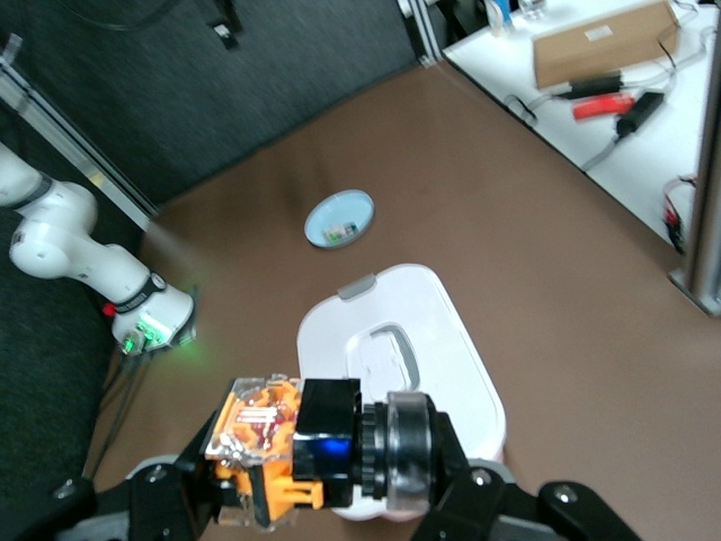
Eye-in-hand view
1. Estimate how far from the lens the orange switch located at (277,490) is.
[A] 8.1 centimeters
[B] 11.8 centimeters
B
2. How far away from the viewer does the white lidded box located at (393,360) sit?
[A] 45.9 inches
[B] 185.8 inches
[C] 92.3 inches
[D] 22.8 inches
D
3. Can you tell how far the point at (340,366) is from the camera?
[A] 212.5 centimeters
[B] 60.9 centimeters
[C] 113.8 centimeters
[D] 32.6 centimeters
B
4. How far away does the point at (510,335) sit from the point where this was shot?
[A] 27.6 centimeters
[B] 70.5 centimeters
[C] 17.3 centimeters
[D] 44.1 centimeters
B
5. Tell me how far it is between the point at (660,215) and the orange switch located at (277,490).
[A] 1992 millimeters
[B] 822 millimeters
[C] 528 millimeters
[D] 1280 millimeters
B
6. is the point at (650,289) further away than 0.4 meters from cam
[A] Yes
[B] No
A
